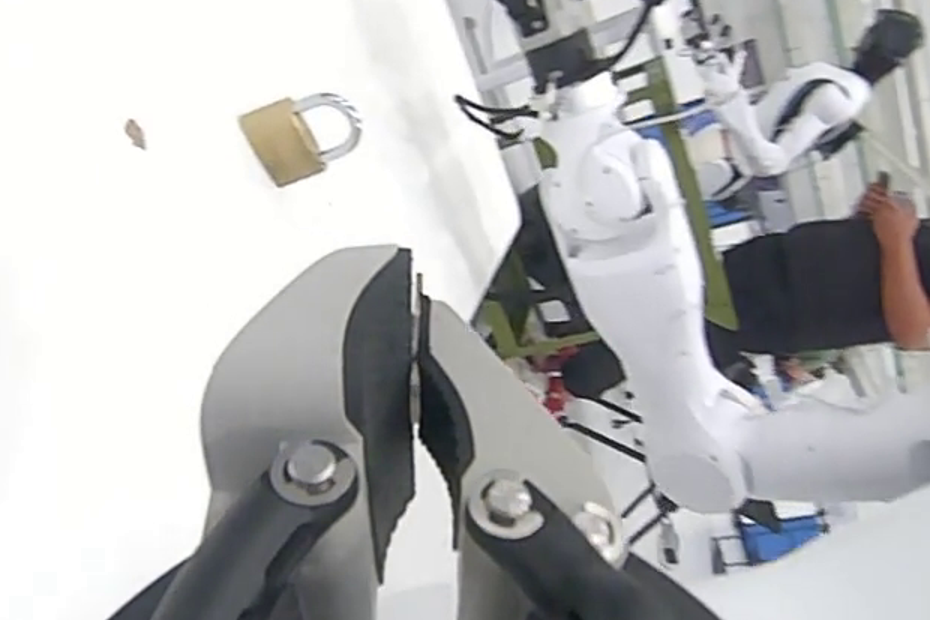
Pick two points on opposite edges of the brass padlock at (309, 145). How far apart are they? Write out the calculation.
Actual size ≈ 4.2 cm
Edges: (291, 99), (320, 173)
Size in the image = √((320 - 291)² + (173 - 99)²) = 79 px
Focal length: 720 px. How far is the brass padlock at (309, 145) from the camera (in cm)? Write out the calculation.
Distance = focal length × actual size / size in the image = 720 × 4.2 / 79 = 38.3 cm
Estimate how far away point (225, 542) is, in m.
0.083
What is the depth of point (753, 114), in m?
2.576
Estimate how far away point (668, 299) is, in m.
0.636
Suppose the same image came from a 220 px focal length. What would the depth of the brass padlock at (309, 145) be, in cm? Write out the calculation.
Distance = focal length × actual size / size in the image = 220 × 4.2 / 79 = 11.7 cm
